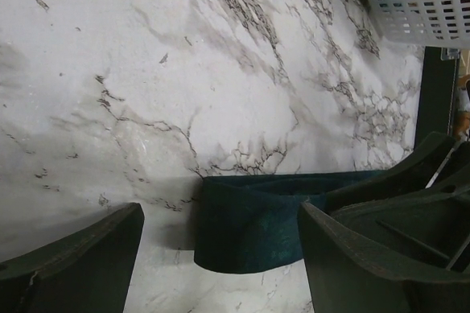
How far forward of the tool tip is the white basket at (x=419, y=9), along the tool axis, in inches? about 8.6 inches
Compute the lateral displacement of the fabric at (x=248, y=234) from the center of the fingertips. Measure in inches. right by 0.6 inches
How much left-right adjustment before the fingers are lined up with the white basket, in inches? right by 7.0 inches
